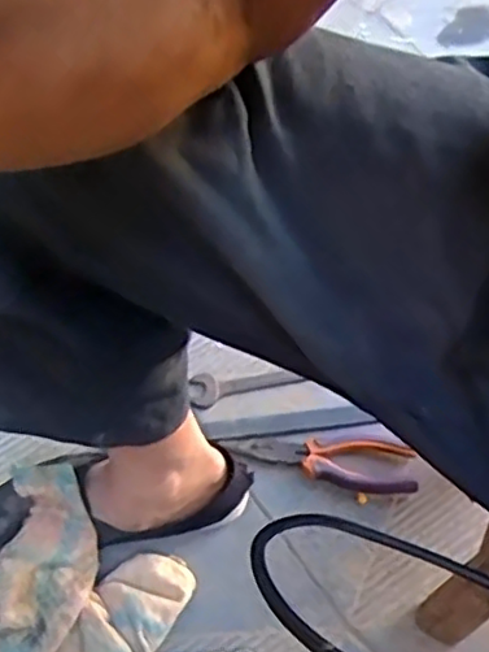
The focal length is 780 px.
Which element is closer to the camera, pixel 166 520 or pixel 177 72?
pixel 177 72

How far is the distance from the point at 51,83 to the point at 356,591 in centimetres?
57.8

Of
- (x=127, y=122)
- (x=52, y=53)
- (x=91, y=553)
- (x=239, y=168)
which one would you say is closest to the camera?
(x=52, y=53)

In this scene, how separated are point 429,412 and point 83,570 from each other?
1.241ft

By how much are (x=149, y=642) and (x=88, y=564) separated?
83 mm

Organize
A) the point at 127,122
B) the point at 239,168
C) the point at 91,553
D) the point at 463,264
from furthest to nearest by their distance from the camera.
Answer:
the point at 91,553, the point at 463,264, the point at 239,168, the point at 127,122

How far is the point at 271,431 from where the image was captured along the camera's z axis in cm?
75.1

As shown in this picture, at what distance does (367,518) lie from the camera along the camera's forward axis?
0.711m

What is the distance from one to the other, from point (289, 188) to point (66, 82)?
0.443 ft

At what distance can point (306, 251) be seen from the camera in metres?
0.339

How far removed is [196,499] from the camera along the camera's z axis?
65.8 cm

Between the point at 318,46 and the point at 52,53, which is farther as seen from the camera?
the point at 318,46

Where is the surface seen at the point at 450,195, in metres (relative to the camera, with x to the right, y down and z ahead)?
(0.090, -0.056, 0.355)

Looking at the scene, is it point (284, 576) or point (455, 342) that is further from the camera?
point (284, 576)

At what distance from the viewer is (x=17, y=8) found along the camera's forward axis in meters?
0.192

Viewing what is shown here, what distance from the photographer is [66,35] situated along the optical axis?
21.0cm

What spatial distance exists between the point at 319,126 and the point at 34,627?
0.478 metres

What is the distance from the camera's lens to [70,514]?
0.634 meters

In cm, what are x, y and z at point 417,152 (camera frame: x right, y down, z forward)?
(7.4, -7.4, 35.2)

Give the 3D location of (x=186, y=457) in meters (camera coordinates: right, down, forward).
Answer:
(-0.047, 0.105, 0.617)

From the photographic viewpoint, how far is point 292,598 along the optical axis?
2.213 ft

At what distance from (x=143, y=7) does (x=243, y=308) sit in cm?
14.8

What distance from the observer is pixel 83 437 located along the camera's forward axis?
0.545 metres
